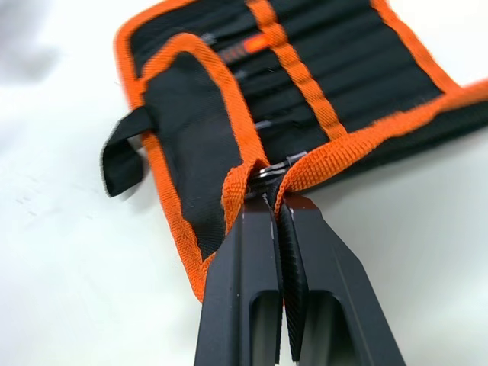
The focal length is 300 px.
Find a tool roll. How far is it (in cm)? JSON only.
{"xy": [325, 89], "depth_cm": 15.8}
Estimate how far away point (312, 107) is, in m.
0.156
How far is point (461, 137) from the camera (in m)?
0.151
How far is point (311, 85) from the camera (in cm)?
15.9
